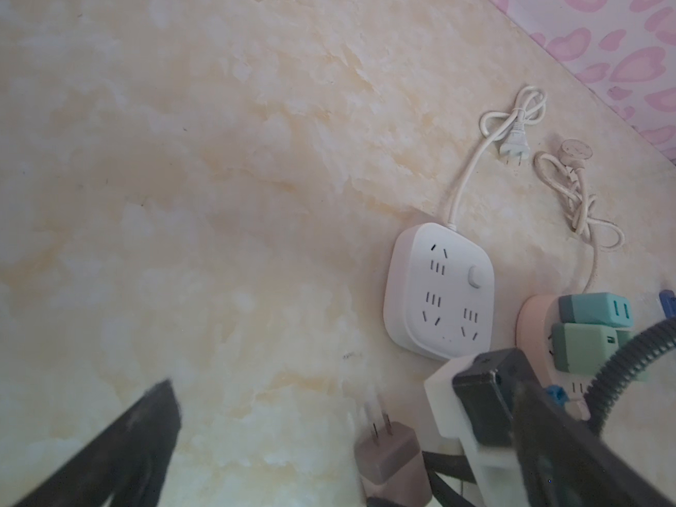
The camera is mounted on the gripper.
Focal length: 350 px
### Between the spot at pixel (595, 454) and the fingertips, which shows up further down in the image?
the spot at pixel (595, 454)

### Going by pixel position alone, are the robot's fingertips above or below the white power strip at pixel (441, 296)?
below

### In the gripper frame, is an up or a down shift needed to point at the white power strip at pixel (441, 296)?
down

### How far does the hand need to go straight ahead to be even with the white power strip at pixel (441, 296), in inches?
6.2 inches

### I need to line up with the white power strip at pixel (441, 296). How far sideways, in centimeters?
right 8.4 centimeters

